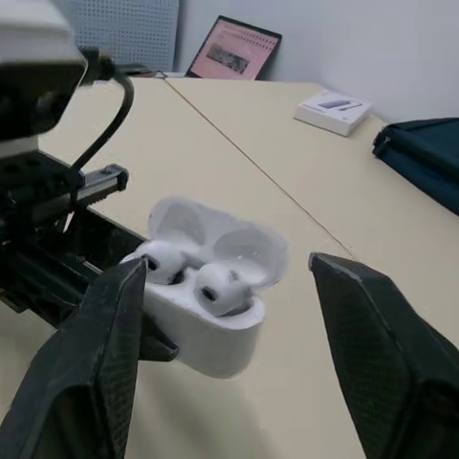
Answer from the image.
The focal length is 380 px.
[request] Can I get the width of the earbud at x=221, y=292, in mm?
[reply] 17 mm.
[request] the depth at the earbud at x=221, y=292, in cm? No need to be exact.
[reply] 11 cm.
